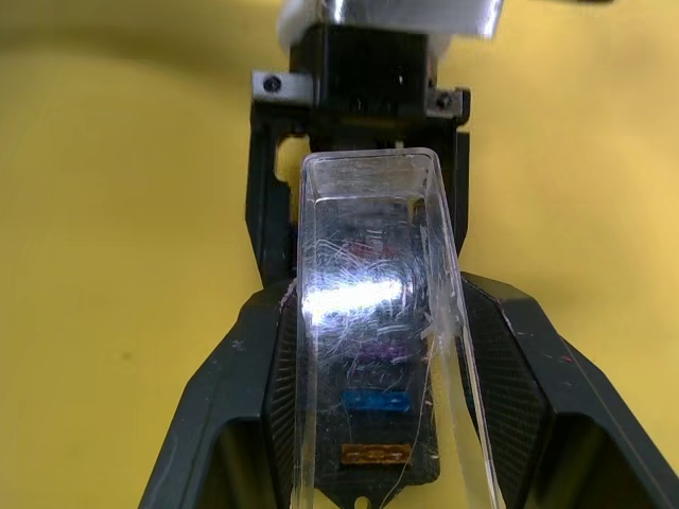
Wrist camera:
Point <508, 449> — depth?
It's about 2.6 in away.
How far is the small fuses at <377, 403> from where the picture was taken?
It's roughly 3.6 in from the lens.
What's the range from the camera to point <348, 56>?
I'd estimate 4.8 in.
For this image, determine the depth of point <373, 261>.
Depth: 4.1 in.
